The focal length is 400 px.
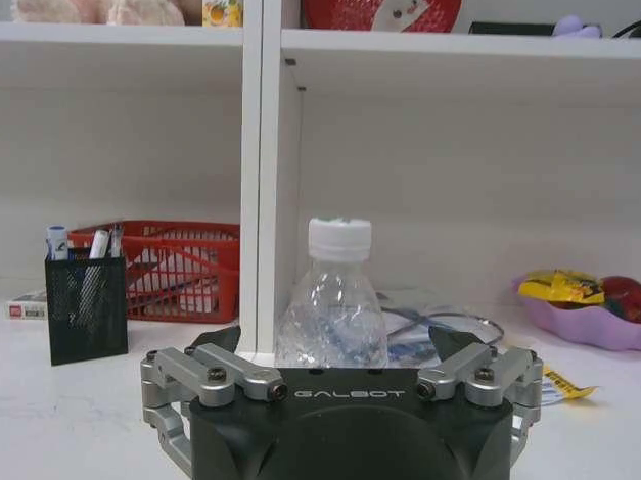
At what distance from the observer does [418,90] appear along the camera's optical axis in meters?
0.557

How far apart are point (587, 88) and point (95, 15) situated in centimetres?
61.9

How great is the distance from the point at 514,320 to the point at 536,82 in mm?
332

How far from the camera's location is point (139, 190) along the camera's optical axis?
66.8 cm

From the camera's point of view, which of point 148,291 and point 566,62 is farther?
point 148,291

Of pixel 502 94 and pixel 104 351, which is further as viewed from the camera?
pixel 502 94

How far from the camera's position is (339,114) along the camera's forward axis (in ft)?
2.064

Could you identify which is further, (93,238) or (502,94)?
(502,94)

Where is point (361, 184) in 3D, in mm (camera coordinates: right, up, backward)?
(66, 90, -647)

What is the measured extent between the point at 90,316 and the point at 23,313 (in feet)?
0.632

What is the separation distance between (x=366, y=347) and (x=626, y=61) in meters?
0.418

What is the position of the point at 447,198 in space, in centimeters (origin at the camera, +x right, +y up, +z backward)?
(20.4, 6.7, -64.5)

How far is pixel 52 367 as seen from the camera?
39.5 centimetres

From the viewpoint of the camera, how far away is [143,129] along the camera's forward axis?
0.651 meters

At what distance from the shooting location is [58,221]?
26.82 inches

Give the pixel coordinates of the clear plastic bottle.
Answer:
[334,300]

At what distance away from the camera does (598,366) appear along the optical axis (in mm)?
453

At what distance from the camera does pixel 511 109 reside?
24.35 inches
